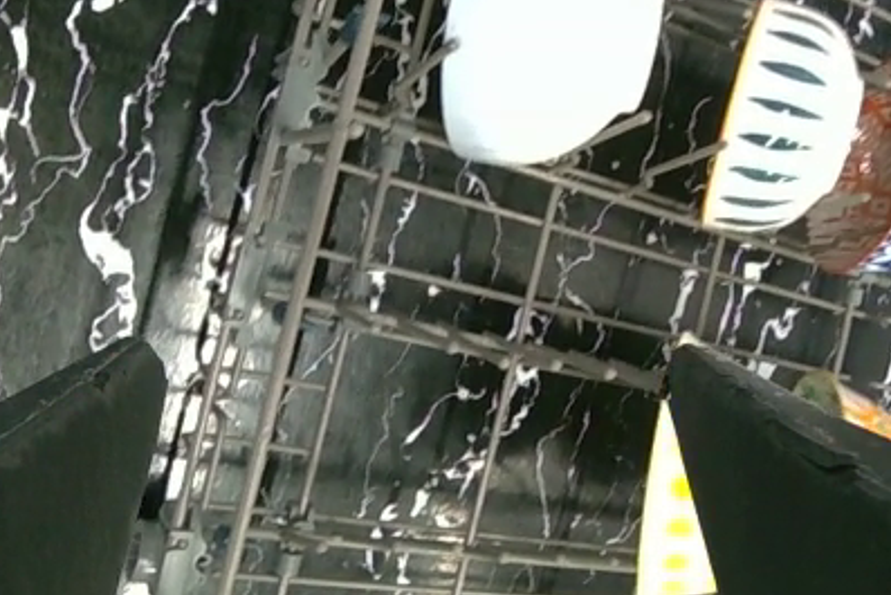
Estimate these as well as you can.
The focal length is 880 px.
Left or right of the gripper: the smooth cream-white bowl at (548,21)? Right
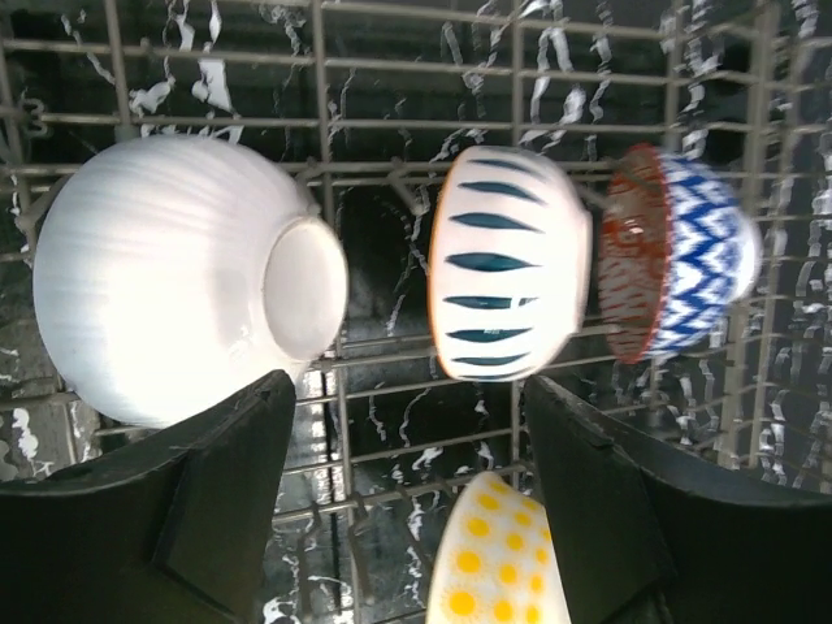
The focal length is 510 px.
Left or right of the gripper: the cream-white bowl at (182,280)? Left
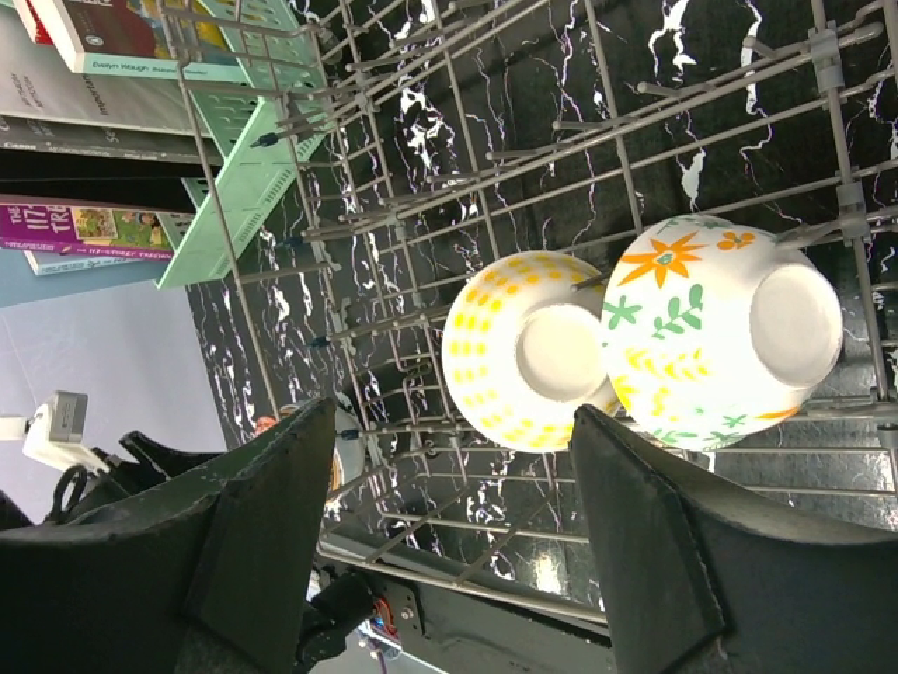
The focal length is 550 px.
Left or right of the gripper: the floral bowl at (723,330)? Right
